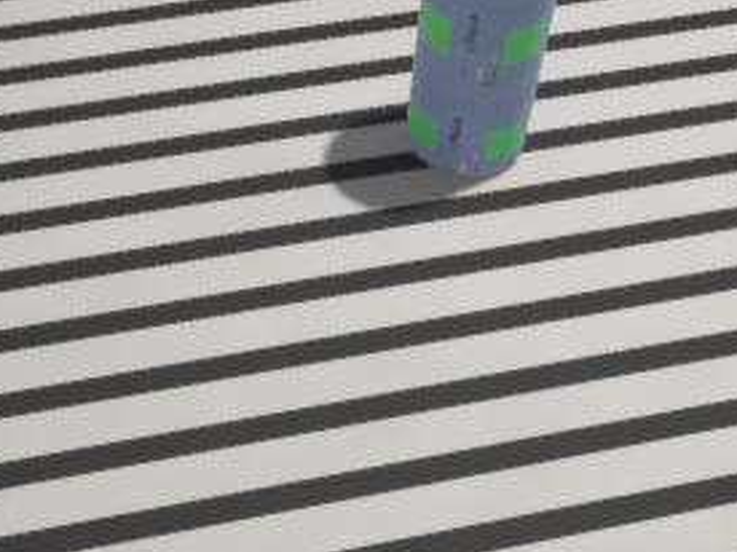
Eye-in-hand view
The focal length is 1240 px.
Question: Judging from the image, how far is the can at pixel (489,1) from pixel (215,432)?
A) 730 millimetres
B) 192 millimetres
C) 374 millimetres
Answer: B

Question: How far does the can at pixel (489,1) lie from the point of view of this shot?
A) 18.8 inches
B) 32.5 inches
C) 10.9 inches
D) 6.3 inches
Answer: A

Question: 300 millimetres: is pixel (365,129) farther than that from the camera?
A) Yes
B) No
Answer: A

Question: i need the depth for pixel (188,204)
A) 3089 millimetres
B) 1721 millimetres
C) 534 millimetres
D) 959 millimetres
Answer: C

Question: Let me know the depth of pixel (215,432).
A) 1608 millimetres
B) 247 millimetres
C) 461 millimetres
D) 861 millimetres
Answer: C

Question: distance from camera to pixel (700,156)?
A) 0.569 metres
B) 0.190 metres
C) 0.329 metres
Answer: A

